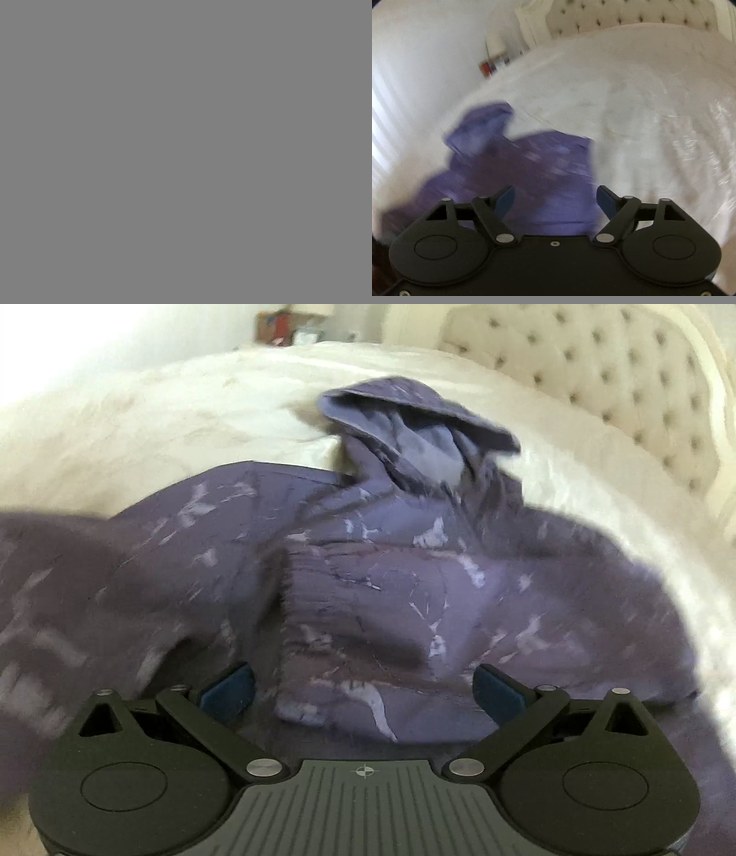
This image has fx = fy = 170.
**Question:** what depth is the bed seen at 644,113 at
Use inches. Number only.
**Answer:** 11.3

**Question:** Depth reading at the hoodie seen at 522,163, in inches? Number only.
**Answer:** 11.1

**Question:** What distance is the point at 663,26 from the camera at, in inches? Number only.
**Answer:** 22.7

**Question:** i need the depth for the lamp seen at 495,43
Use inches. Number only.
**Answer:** 52.1

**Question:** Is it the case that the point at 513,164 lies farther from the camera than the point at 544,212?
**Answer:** Yep.

